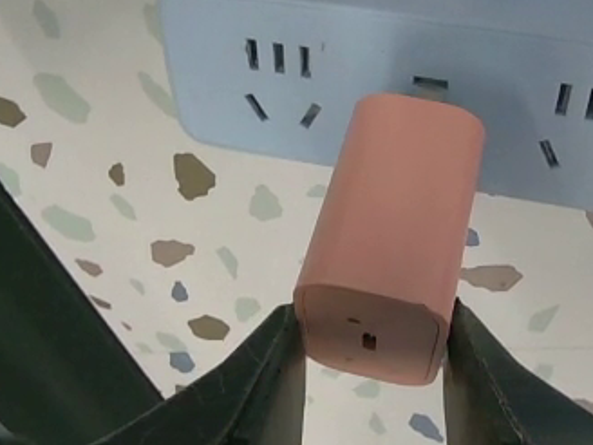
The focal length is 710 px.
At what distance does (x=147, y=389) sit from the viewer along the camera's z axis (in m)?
0.337

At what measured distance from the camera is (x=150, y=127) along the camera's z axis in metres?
0.229

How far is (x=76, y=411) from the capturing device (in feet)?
1.201

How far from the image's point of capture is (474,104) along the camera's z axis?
0.502 feet

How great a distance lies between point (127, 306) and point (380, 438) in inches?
4.71

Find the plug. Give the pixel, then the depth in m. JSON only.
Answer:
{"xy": [391, 236], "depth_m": 0.120}

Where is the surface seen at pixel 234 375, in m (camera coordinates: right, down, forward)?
(-0.009, 0.021, 0.101)

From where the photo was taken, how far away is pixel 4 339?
339 millimetres

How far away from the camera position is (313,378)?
290 mm

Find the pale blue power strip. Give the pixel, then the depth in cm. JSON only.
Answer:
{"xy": [548, 109], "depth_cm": 14.7}

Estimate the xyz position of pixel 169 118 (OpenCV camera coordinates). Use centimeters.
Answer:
(-3.8, -3.2, 22.3)

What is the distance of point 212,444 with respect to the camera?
2.98 inches

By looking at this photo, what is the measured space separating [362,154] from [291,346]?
1.44 inches

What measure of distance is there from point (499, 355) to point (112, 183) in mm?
176

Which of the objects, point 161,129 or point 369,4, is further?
point 161,129

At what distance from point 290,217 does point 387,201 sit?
112 mm

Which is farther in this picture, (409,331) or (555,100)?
(555,100)

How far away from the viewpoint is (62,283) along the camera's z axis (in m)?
0.300

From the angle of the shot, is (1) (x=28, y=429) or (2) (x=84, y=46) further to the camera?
(1) (x=28, y=429)
